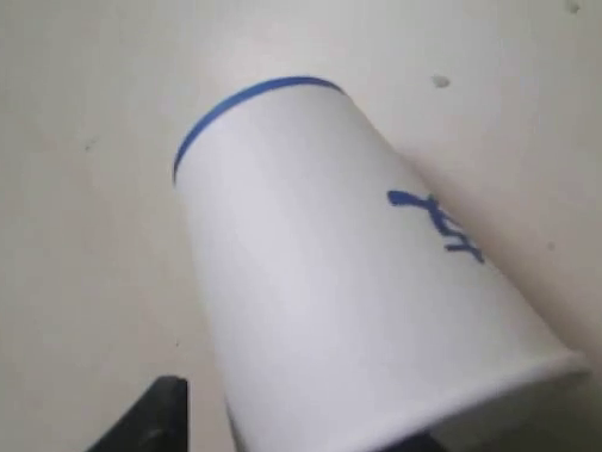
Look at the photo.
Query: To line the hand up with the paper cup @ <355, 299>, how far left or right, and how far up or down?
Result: right: 14 millimetres, up: 33 millimetres
